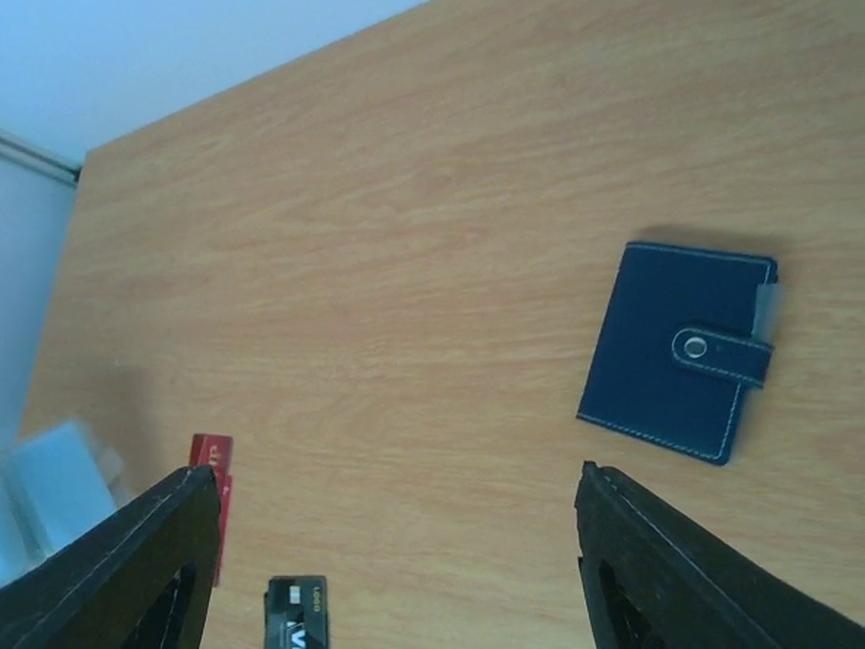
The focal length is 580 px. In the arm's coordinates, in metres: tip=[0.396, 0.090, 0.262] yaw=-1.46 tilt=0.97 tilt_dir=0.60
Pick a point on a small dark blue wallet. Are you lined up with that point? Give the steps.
Small dark blue wallet: at (681, 350)
Spot straight below the gripper: (675, 508)
Error right in the image ≈ 0.018 m
Error up in the image ≈ 0.074 m
Image right, in the arm's axes = (cos(yaw), sin(yaw)) = (cos(-1.46), sin(-1.46)) = (0.111, -0.994)
Image up, in the arm's axes = (-sin(yaw), cos(yaw)) = (0.994, 0.111)
Move = error right × image right + error up × image up = 0.018 × (0.111, -0.994) + 0.074 × (0.994, 0.111) = (0.076, -0.010) m
New position = tip + move = (0.396, 0.090) + (0.076, -0.010) = (0.472, 0.080) m
Length of the move = √(0.076² + (-0.010)²) = 0.077 m
Lined up (within 0.02 m)? 0.077 ≥ 0.02, so no
